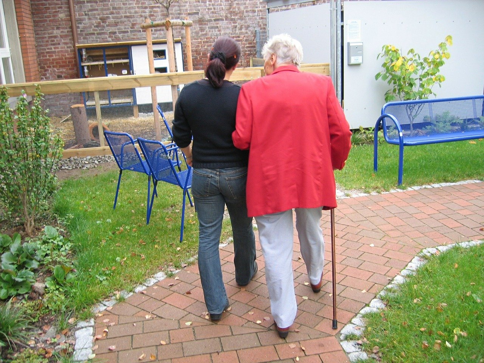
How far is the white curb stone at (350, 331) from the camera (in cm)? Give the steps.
Edges: (340, 335), (364, 329)
Actual size ~ 15.4 cm
Apparent size = sqrt((364 - 340)**2 + (335 - 329)**2) = 25 px
Focal length ~ 480 px
Depth = focal length * actual size / apparent size = 480 * 15.4 / 25 = 295.7 cm
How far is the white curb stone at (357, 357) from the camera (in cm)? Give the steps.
Edges: (348, 358), (367, 354)
Actual size ~ 10.7 cm
Apparent size = sqrt((367 - 348)**2 + (358 - 354)**2) = 19 px
Depth = focal length * actual size / apparent size = 480 * 10.7 / 19 = 270.3 cm
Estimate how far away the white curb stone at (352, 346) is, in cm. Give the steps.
Edges: (340, 342), (361, 349)
Actual size ~ 13.3 cm
Apparent size = sqrt((361 - 340)**2 + (349 - 342)**2) = 22 px
Depth = focal length * actual size / apparent size = 480 * 13.3 / 22 = 290.2 cm
